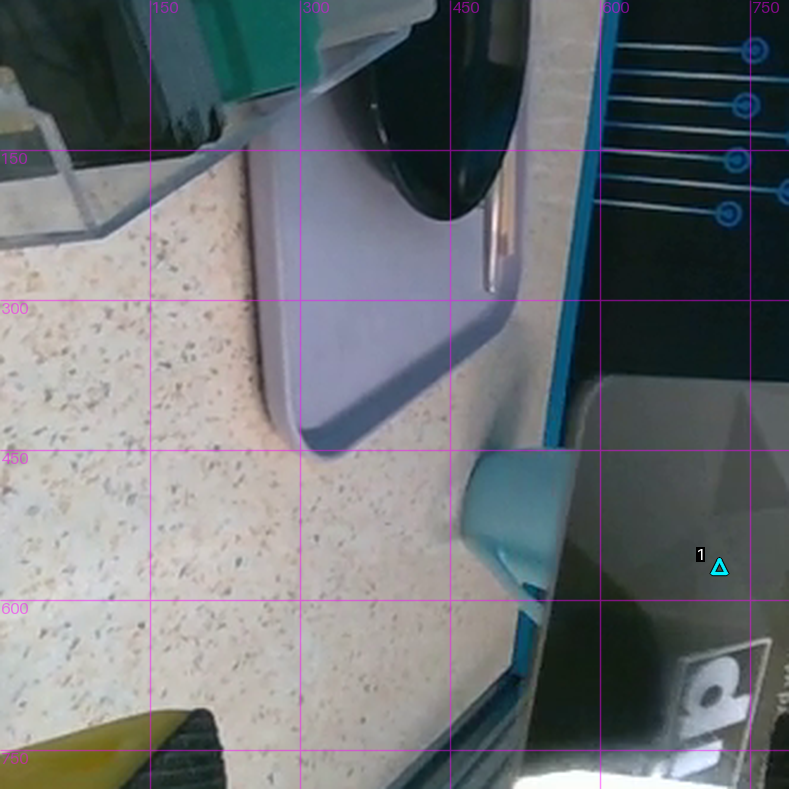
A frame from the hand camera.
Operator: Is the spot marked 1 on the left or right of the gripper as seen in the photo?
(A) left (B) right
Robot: (B) right
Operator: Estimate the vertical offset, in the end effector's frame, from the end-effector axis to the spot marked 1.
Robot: 1.5 cm up
